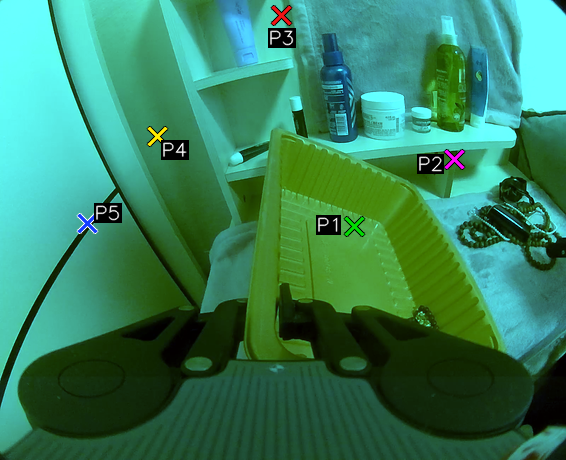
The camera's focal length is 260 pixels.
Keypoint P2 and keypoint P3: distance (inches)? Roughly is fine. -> It's about 13 inches.
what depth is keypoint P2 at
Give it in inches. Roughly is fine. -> Looks like 13 inches.
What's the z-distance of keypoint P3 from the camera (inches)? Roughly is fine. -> Roughly 11 inches.
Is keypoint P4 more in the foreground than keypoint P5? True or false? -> False.
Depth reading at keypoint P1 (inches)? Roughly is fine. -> I'd say 13 inches.
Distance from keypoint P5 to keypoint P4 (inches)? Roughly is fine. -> roughly 8 inches
